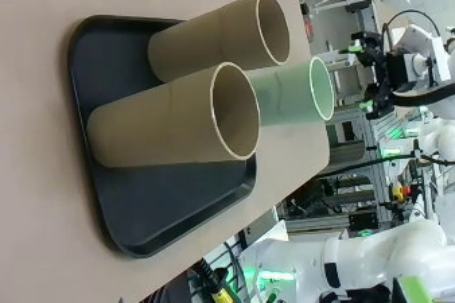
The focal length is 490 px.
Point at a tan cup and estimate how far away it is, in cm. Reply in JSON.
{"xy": [244, 34], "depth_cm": 51.5}
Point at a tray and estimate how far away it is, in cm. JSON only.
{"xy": [152, 205], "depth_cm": 52.6}
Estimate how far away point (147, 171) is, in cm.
52.7
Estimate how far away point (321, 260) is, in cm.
101.6
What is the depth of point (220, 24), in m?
0.525
